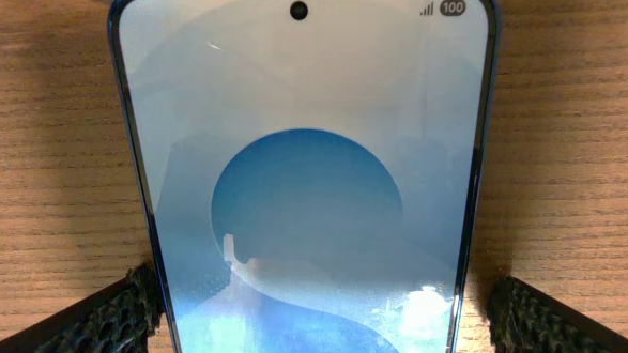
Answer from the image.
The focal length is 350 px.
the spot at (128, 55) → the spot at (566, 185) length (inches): 4.2
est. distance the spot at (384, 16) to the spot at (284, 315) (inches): 3.1
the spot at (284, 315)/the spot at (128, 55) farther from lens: spot at (284, 315)
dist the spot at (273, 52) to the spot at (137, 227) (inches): 2.3
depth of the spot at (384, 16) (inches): 2.7
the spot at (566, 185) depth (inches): 3.3
